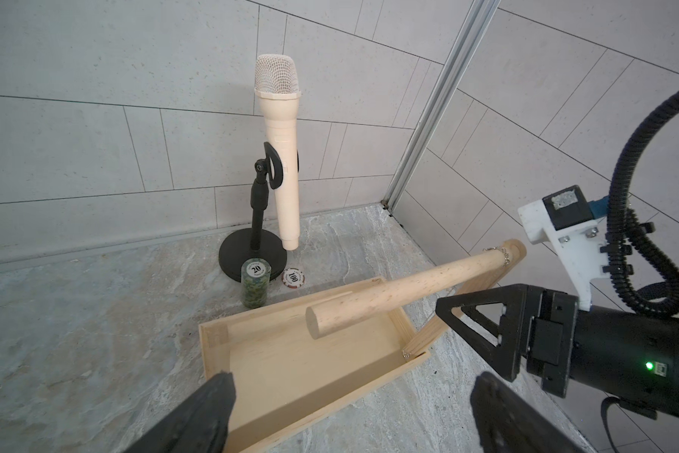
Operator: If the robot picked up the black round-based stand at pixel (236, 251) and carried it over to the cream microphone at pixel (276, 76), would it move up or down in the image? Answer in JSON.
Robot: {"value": "up"}
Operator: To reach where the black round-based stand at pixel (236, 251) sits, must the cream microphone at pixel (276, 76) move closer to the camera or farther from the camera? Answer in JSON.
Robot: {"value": "farther"}
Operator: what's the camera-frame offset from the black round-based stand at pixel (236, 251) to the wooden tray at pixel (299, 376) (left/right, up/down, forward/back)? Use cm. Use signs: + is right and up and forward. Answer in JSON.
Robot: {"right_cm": 12.4, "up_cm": -15.1, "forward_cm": -8.6}
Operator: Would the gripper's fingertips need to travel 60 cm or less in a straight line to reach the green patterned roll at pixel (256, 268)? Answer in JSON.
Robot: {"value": true}
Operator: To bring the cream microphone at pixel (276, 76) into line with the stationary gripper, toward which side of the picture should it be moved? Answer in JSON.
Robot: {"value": "right"}
